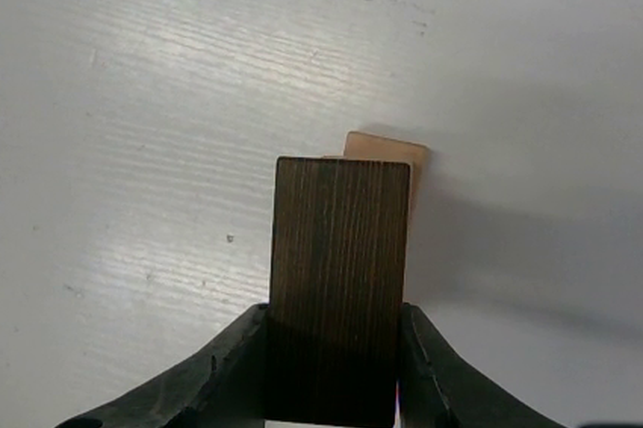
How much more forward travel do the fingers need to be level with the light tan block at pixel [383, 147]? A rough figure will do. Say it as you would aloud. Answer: nine centimetres
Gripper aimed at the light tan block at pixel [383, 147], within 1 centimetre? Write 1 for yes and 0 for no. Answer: 0
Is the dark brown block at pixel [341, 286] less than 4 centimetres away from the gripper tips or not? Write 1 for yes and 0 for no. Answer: 1
